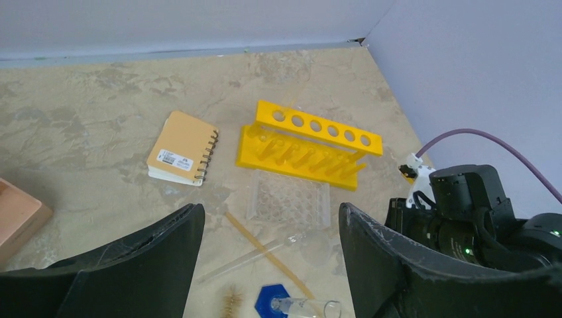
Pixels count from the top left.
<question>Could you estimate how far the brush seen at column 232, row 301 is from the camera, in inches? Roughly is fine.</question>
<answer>16 inches</answer>
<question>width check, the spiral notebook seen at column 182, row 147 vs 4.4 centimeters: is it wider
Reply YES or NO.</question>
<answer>YES</answer>
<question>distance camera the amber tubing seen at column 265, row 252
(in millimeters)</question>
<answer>441 millimeters</answer>
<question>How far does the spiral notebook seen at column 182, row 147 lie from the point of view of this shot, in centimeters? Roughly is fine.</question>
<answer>44 centimeters</answer>
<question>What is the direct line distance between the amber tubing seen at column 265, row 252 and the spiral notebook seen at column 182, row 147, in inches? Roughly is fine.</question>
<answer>8 inches</answer>
